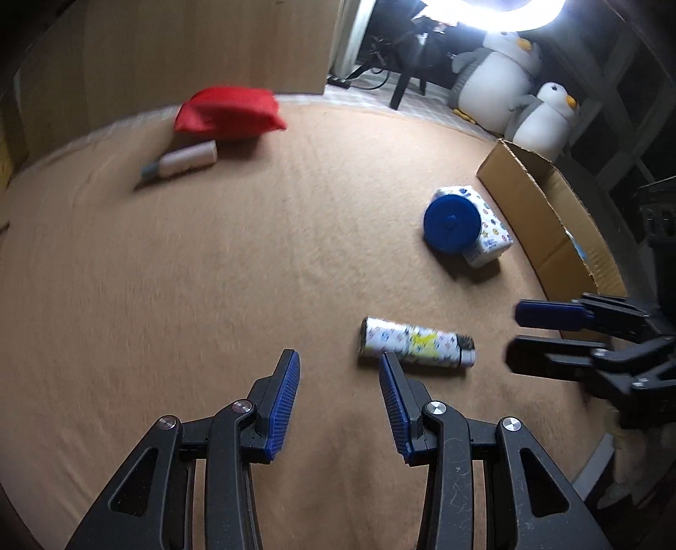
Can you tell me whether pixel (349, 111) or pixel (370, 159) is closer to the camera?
pixel (370, 159)
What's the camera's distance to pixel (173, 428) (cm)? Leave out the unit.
6.1
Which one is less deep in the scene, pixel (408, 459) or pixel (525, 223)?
pixel (408, 459)
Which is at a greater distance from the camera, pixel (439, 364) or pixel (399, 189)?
pixel (399, 189)
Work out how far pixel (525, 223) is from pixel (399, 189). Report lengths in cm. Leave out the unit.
15.3
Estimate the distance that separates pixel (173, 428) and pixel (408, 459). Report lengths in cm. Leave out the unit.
7.3
